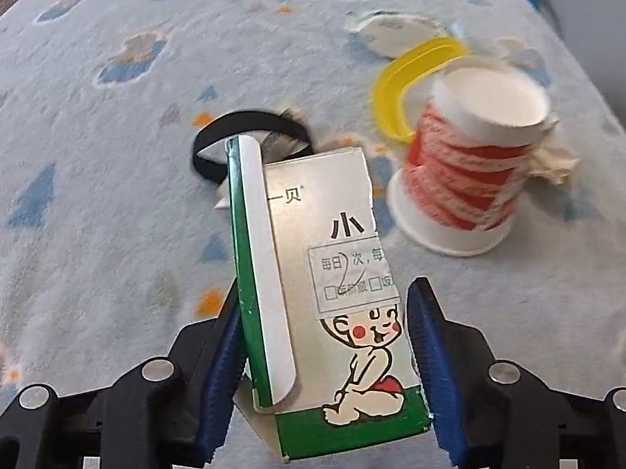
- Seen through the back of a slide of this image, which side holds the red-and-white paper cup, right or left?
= left
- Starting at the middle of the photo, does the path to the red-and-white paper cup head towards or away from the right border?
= towards
